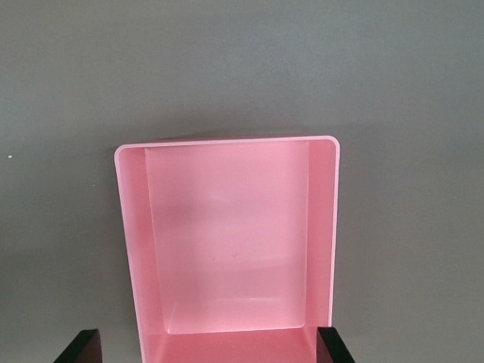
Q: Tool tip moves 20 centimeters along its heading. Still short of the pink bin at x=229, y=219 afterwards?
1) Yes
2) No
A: 1
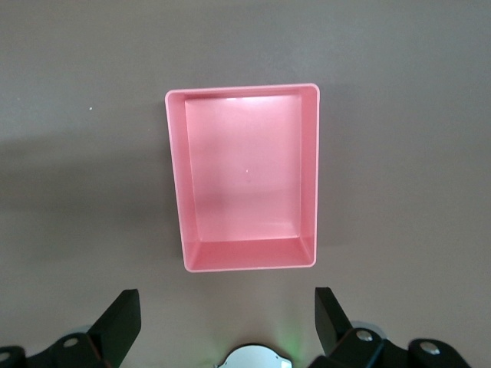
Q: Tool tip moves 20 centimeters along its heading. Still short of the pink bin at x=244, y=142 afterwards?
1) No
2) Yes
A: 2
